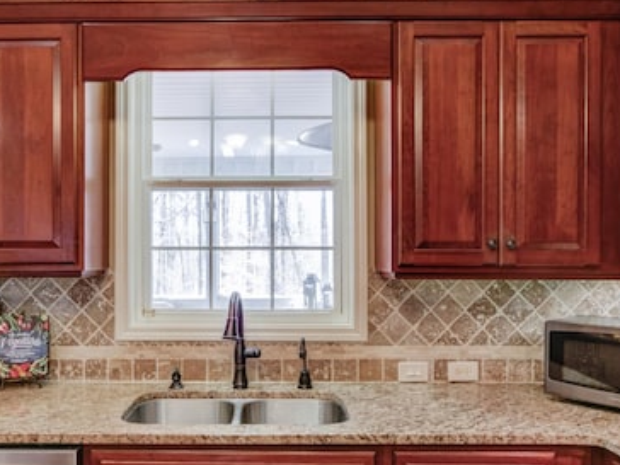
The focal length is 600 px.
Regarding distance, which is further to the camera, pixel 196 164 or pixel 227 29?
pixel 196 164

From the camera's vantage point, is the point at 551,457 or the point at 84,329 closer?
the point at 551,457

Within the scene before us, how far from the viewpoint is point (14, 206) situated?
209cm

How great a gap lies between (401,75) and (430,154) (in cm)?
30

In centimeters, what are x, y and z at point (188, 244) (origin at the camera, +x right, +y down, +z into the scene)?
(-54, 5, 259)

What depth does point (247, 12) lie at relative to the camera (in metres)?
2.15

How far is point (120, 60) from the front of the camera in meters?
2.14

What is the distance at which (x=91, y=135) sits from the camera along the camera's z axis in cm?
226

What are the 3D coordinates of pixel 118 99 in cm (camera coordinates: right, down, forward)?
(-82, -56, 250)

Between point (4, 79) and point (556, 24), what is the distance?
1983mm

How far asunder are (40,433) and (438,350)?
61.8 inches

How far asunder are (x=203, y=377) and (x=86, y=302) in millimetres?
591

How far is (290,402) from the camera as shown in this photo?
2.36 m

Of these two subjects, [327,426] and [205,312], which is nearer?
[327,426]

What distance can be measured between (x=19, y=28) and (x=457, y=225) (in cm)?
172

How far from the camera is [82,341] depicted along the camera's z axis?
96.4 inches

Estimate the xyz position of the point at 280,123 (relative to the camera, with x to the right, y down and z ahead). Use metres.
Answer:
(-0.14, -0.47, 2.63)

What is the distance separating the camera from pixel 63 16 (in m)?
2.12

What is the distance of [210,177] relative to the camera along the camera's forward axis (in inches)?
102

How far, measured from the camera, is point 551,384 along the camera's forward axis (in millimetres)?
2262

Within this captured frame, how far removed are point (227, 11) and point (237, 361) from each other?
1.33 metres
